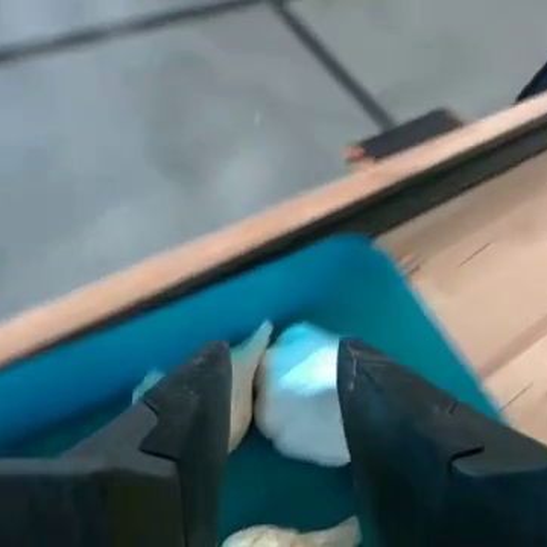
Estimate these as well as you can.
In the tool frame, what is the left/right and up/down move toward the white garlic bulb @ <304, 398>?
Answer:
1.2 cm right, then 5.1 cm down
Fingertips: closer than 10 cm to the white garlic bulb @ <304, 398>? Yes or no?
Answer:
yes
